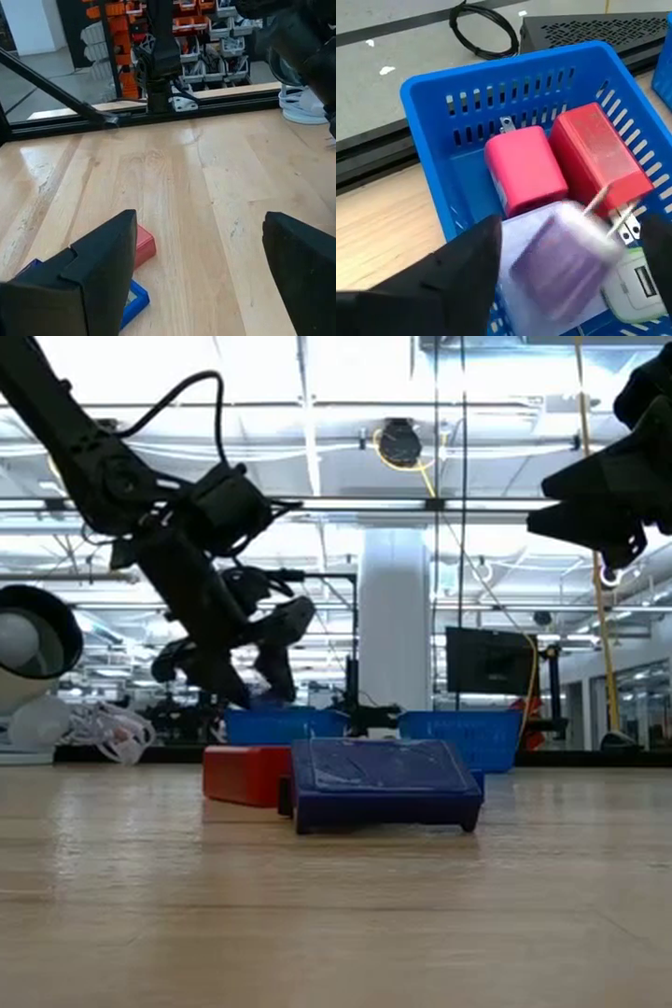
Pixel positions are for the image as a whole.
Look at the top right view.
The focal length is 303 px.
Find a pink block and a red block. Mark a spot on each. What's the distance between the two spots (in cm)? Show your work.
Pink block: pixel (524, 172), depth ≈ 14.6 cm
Red block: pixel (600, 160), depth ≈ 14.3 cm
Offset across the image ≈ 3.6 cm
Depth offset = 14.6 − 14.3 = 0.3 cm
Distance = √(offset across the image² + depth offset²) = √(3.6² + 0.3²) = 3.6 cm
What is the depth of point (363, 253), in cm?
15.3
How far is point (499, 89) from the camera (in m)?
0.159
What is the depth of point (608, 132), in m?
0.150
